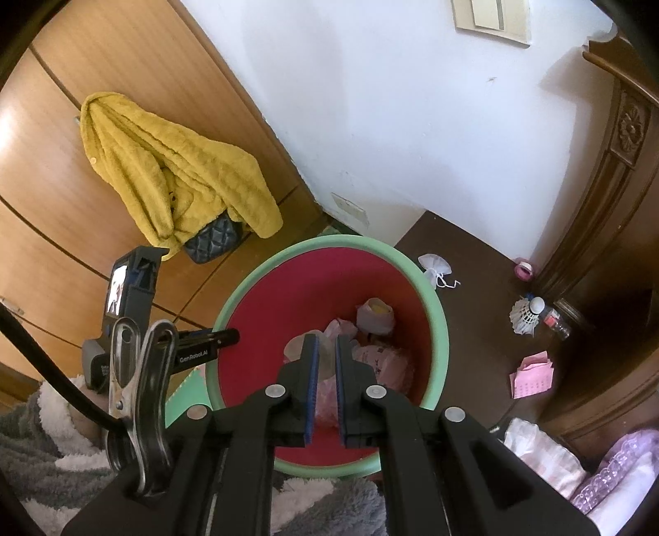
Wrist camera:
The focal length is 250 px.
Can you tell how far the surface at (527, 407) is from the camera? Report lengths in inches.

11.5

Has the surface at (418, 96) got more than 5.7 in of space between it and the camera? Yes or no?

yes

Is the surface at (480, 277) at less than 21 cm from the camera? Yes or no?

no

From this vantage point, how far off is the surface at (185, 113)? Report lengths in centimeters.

56.8

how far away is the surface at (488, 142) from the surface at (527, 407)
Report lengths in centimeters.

43.1

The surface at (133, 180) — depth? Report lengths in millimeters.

525

